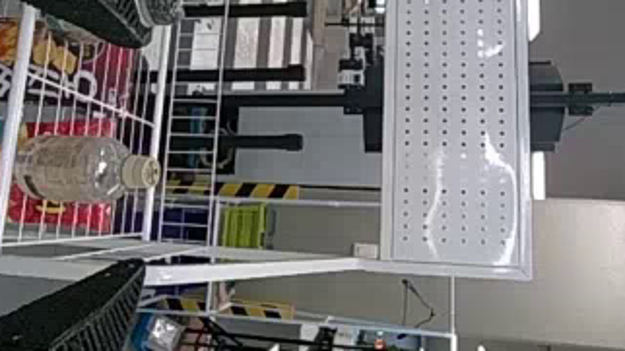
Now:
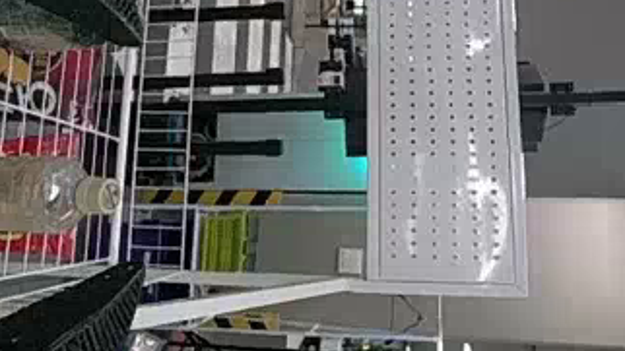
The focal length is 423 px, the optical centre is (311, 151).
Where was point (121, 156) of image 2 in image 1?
[154, 142]
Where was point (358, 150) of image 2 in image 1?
[375, 146]
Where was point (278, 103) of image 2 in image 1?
[298, 99]
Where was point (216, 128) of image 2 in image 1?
[237, 123]
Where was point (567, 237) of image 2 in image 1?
[585, 239]
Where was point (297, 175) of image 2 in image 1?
[316, 170]
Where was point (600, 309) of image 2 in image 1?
[617, 312]
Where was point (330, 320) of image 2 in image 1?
[345, 314]
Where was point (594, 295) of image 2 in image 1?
[611, 298]
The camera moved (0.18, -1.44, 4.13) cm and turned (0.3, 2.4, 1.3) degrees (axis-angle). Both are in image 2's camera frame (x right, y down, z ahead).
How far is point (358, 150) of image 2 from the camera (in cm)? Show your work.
In image 1: (375, 146)
Lens distortion: small
Without the rotation = (375, 146) rotated by (-0.3, -2.4, -1.3) degrees = (357, 147)
Shift in y = 147 - 150 = -3 px, too small to triangulate
Depth by eye ≈ 160.9 cm
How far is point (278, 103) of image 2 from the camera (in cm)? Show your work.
In image 1: (298, 99)
Lens distortion: small
Without the rotation = (298, 99) rotated by (-0.3, -2.4, -1.3) degrees = (279, 102)
Shift in x = 279 - 278 = 1 px, too small to triangulate
Depth by eye ≈ 151.8 cm
